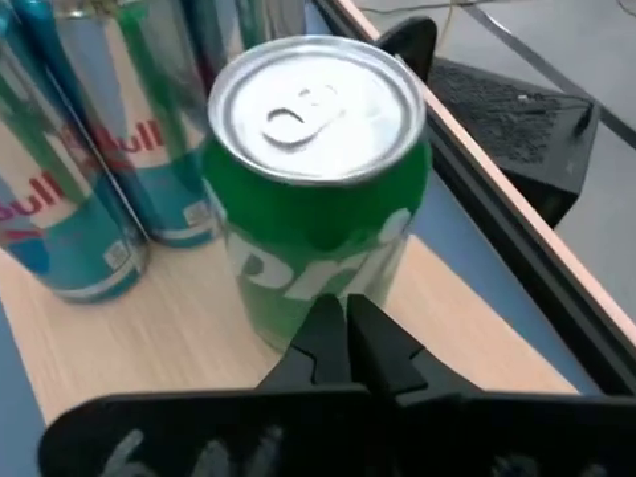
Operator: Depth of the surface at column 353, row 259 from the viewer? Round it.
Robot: Maybe 11 centimetres.
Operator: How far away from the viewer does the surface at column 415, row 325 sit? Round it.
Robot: It's roughly 20 centimetres from the lens.
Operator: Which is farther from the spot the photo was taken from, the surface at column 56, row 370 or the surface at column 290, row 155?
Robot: My answer is the surface at column 56, row 370.
